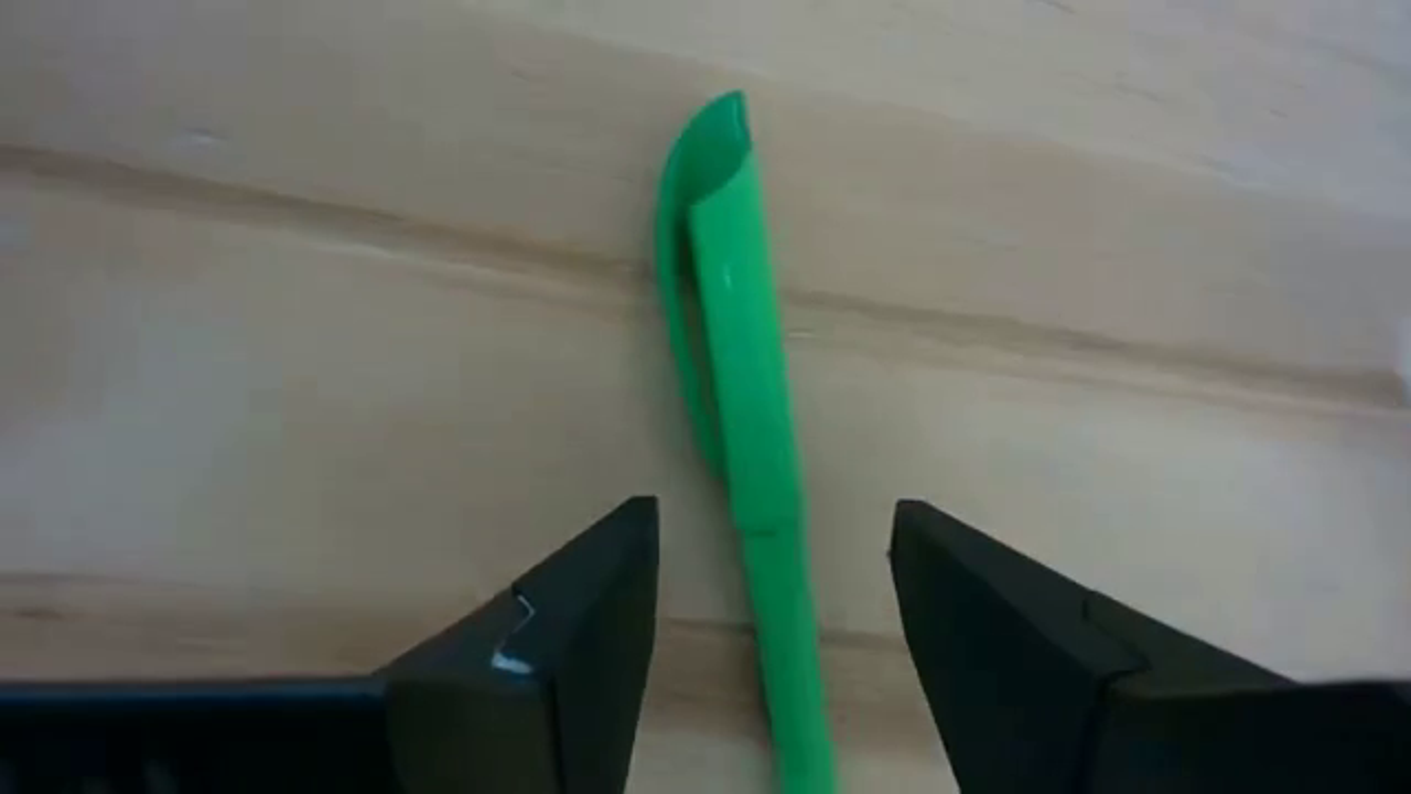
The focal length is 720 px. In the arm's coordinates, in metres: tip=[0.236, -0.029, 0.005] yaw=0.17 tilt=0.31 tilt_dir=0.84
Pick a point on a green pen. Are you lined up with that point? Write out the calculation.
Green pen: at (741, 378)
Spot straight below the gripper: (773, 525)
Offset right in the picture ≈ -0.006 m
Offset up in the picture ≈ 0.023 m
Picture right, in the arm's axes = (cos(yaw), sin(yaw)) = (cos(0.17), sin(0.17)) = (0.986, 0.169)
Picture up, in the arm's axes = (-sin(yaw), cos(yaw)) = (-0.169, 0.986)
Move = offset right · picture right + offset up · picture up = -0.006 · (0.986, 0.169) + 0.023 · (-0.169, 0.986) = (-0.010, 0.022) m
Target = tip + move = (0.236, -0.029) + (-0.010, 0.022) = (0.226, -0.007) m
Length of the move = √((-0.010)² + 0.022²) = 0.024 m
Lined up (within 0.02 m)? 0.024 ≥ 0.02, so no
